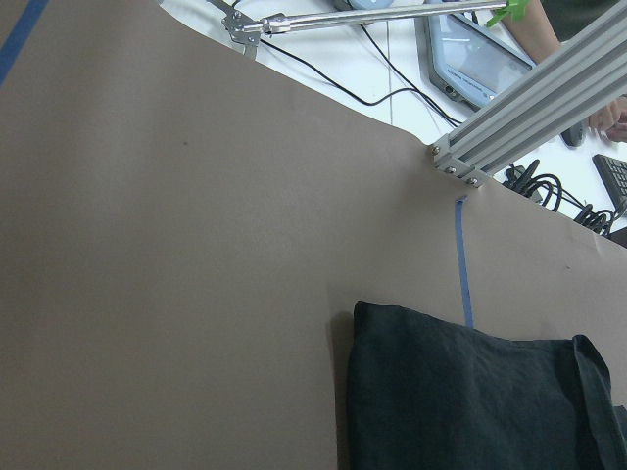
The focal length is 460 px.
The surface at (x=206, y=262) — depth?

303 mm.

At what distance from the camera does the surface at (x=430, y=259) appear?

420 mm.

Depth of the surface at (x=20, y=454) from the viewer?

212 mm.

